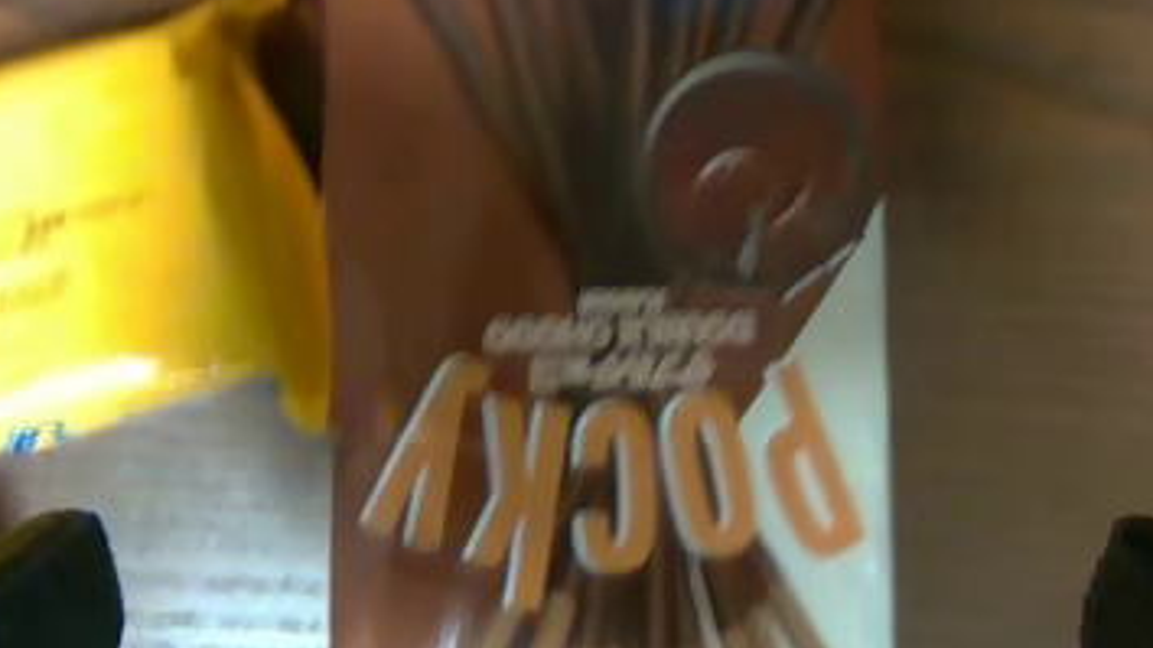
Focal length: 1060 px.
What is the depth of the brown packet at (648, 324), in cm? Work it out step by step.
True size ≈ 7.0 cm
Edges: (335, 329), (879, 322)
Size in the image = √((879 − 335)² + (329 − 322)²) = 544 px
Distance = focal length × true size ÷ size in the image = 1060 × 7.0 ÷ 544 = 13.6 cm
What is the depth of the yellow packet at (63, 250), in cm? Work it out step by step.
True size ≈ 4.9 cm
Edges: (20, 64), (104, 426)
Size in the image = √((104 − 20)² + (426 − 64)²) = 372 px
Distance = focal length × true size ÷ size in the image = 1060 × 4.9 ÷ 372 = 14.0 cm
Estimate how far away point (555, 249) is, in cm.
13.6
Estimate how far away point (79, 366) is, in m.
0.135
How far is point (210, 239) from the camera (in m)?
0.137
